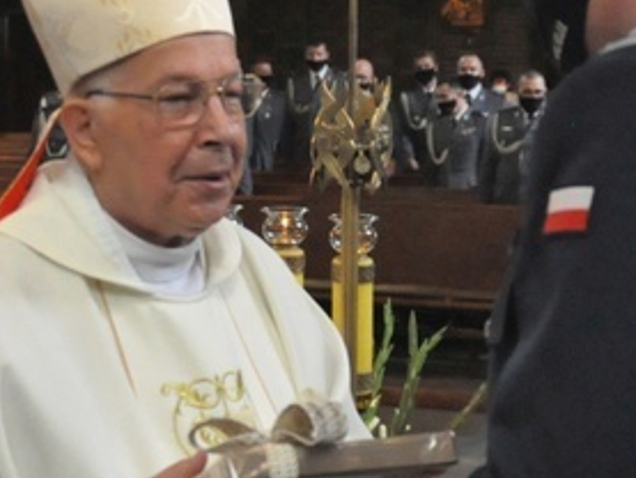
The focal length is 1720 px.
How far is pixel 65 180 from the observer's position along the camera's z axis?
77.6 inches

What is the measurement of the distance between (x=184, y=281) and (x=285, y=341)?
17 centimetres

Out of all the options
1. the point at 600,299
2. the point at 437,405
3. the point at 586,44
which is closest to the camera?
the point at 600,299

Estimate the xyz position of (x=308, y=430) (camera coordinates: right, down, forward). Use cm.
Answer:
(-1, 18, 157)

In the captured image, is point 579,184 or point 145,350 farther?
point 145,350

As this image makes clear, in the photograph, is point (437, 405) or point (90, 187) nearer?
point (90, 187)

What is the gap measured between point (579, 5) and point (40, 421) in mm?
712

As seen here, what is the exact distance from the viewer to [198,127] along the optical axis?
6.23 feet

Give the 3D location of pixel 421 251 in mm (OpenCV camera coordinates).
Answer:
(561, 69, 9322)

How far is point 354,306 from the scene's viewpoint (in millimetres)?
4188

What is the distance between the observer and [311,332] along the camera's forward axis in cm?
219

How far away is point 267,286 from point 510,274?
0.68 meters

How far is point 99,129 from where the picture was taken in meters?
1.94

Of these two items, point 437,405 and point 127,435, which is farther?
point 437,405

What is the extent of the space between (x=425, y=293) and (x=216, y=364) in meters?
7.26

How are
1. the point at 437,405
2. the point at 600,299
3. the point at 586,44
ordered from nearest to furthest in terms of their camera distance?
the point at 600,299 < the point at 586,44 < the point at 437,405

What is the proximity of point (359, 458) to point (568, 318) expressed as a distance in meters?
0.26

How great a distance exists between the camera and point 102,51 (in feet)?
6.38

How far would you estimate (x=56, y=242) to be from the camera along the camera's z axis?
1.92 meters

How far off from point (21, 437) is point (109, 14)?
49 cm

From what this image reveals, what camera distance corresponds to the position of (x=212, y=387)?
1995 millimetres

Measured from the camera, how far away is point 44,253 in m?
1.91

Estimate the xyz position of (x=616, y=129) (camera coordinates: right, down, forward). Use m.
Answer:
(0.25, -0.09, 1.44)
